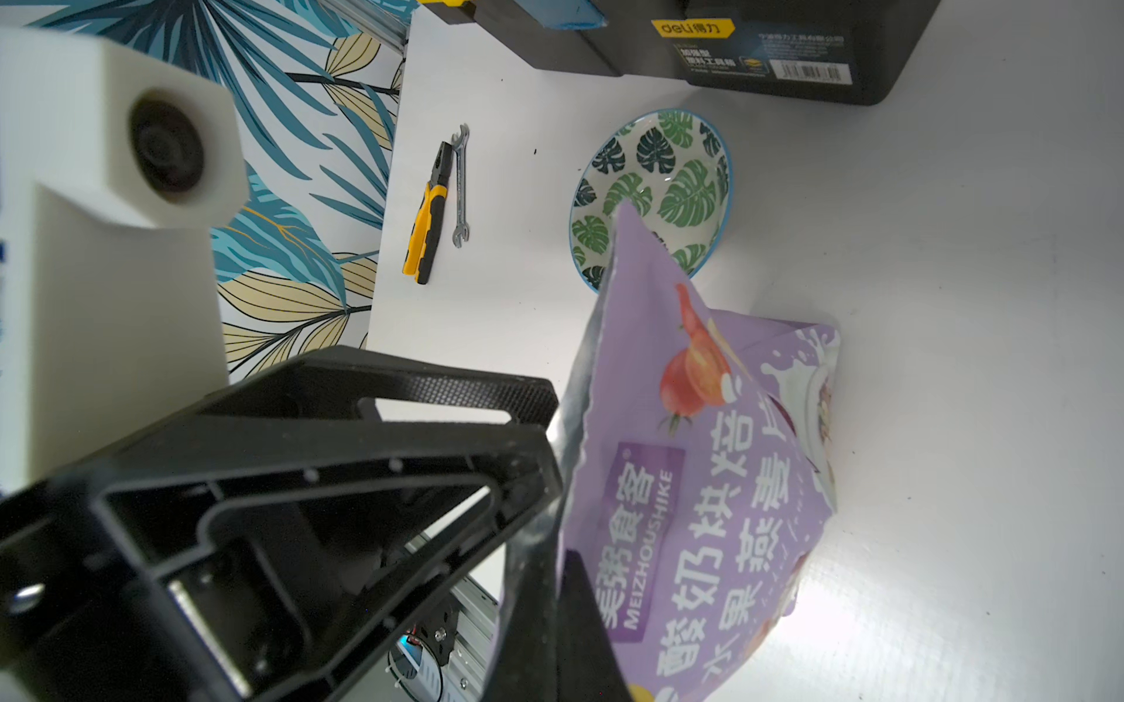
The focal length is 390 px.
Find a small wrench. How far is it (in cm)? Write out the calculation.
Pixel: (458, 140)
Endpoints: (459, 130), (459, 247)
Size in pixels = 247 − 130 = 117 px
Physical size ≈ 14.2 cm
Depth = focal length × physical size ÷ size in pixels = 390 × 14.2 ÷ 117 = 47.3 cm
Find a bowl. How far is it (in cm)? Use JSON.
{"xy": [661, 164], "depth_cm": 29.8}
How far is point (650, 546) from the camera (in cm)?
9.6
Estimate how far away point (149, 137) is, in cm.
8.4
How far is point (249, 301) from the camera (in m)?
0.602
